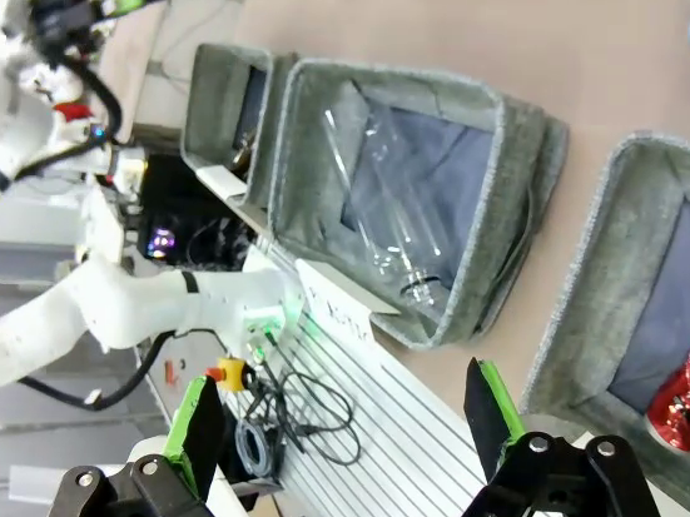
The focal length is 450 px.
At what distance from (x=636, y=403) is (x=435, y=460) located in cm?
37.8

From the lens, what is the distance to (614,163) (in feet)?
0.780

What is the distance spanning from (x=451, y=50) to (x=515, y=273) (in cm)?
25.4

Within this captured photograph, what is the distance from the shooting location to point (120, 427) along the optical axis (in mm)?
3476

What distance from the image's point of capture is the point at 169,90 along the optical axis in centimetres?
186.3

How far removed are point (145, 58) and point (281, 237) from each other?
1.355m

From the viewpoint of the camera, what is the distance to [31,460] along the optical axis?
107.48 inches

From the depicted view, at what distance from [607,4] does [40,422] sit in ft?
13.726

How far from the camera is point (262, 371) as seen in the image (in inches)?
37.95

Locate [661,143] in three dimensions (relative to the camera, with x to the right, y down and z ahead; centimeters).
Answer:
(18.1, -6.7, 21.2)

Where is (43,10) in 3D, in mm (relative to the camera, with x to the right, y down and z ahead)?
(-373, -317, 422)

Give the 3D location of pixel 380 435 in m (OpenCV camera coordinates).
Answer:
(0.058, 0.284, 0.699)

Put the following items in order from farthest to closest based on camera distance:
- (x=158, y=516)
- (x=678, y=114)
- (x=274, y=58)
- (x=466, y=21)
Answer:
1. (x=274, y=58)
2. (x=466, y=21)
3. (x=678, y=114)
4. (x=158, y=516)

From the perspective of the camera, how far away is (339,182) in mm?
568

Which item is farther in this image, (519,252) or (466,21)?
(466,21)

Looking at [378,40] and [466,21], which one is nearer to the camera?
[466,21]

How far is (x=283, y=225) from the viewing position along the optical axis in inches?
21.86

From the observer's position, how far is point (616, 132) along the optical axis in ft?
1.072

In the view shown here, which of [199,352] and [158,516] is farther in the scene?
[199,352]

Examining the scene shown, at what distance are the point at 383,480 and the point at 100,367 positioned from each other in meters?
4.048

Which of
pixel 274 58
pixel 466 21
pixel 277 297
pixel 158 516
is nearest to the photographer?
pixel 158 516

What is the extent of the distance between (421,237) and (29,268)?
206.08 inches

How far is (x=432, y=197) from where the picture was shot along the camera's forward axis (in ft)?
1.538
